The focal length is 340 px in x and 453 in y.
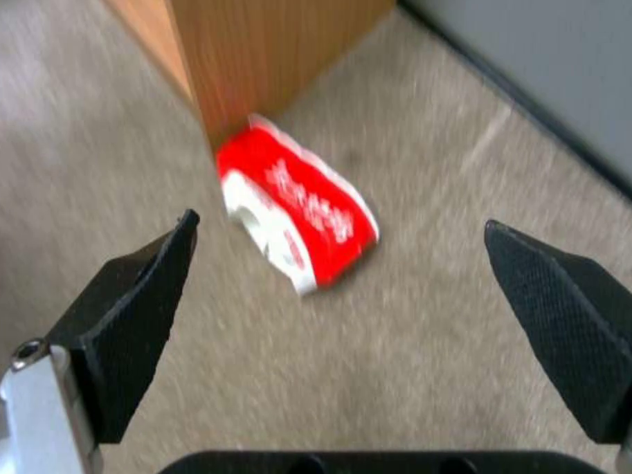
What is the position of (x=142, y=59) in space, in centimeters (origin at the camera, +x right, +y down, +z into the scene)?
(-22.2, -17.0, 42.5)

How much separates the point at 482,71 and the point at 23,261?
1.720ft

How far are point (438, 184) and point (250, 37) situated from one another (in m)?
0.219

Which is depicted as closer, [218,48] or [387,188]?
[218,48]

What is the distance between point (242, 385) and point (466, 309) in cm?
20.0

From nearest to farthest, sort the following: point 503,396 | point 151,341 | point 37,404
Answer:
1. point 37,404
2. point 151,341
3. point 503,396

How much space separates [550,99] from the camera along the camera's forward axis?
0.362 metres

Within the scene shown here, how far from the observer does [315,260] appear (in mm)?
291

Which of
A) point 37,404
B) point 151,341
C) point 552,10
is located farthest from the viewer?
point 552,10

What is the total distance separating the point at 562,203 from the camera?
1.135 feet

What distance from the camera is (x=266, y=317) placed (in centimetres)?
29.6

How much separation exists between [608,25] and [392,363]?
0.295 meters

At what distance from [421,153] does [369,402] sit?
21.5 centimetres

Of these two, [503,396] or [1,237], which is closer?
[503,396]

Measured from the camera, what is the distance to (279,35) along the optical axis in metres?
0.336

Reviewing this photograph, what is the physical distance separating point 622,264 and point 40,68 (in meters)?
0.667

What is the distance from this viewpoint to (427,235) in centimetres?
33.1

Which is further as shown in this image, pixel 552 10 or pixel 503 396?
pixel 552 10

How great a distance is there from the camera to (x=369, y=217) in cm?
32.5

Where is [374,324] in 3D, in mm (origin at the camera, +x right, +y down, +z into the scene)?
(51, 57, 294)

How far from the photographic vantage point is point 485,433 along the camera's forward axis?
0.852 ft

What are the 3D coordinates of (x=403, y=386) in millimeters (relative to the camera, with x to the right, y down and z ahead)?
(71, 91, 272)

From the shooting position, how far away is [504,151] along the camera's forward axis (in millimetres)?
372
